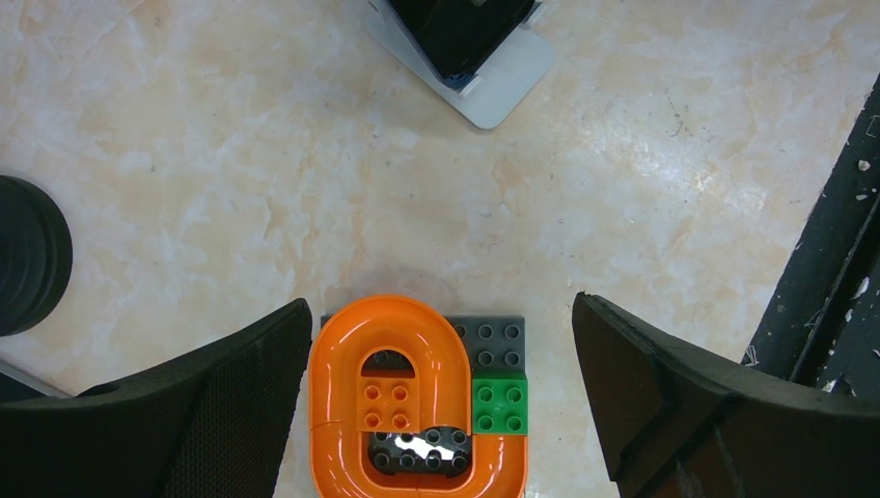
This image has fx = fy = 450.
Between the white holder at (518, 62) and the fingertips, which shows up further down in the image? The fingertips are further down in the image.
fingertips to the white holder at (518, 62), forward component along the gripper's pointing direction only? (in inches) 8 in in the pointing direction.
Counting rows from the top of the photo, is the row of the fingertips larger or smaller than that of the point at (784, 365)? The row number is smaller for the fingertips.
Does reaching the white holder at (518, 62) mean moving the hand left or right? I'm going with right.
